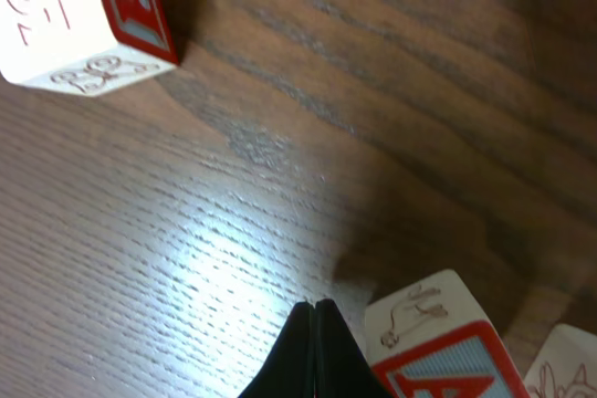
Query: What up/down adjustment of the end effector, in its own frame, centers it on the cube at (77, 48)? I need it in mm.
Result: Up 69 millimeters.
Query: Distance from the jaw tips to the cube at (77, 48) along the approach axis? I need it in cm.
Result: 1.0 centimeters.
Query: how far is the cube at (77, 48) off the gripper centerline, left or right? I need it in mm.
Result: Left 49 millimeters.
